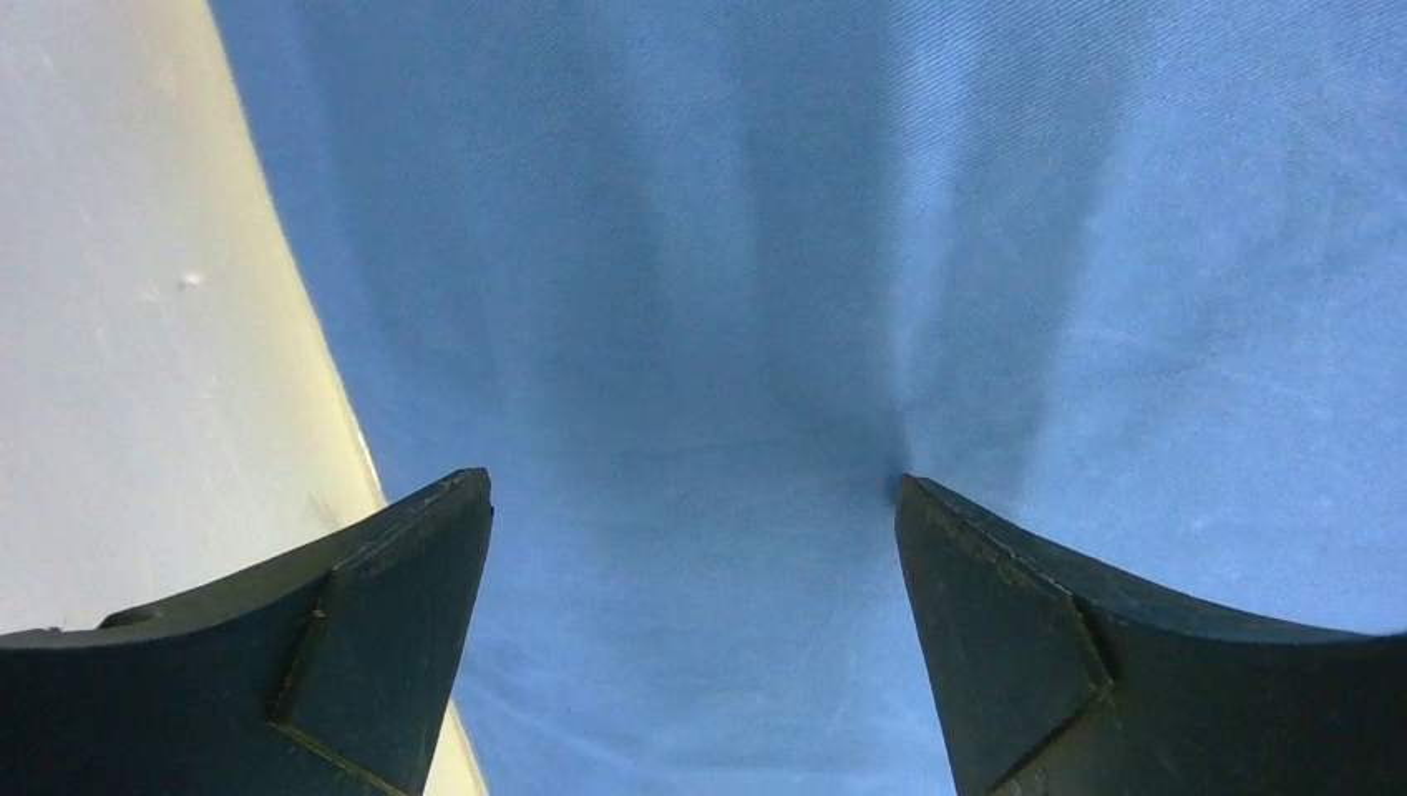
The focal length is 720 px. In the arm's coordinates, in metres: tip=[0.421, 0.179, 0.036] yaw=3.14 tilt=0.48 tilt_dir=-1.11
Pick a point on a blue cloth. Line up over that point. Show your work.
Blue cloth: pixel (745, 256)
Where the gripper would land: (704, 459)
Offset right in the image ≈ 0.009 m
Offset up in the image ≈ 0.047 m
Image right, in the arm's axes = (cos(yaw), sin(yaw)) = (cos(3.14), sin(3.14)) = (-1.000, 0.002)
Image up, in the arm's axes = (-sin(yaw), cos(yaw)) = (-0.002, -1.000)
Move = offset right × image right + offset up × image up = 0.009 × (-1.000, 0.002) + 0.047 × (-0.002, -1.000) = (-0.009, -0.047) m
Goal = tip + move = (0.421, 0.179) + (-0.009, -0.047) = (0.412, 0.132) m
Distance to move = √((-0.009)² + (-0.047)²) = 0.048 m
Already lined up (within 0.02 m)? 0.048 ≥ 0.02, so no
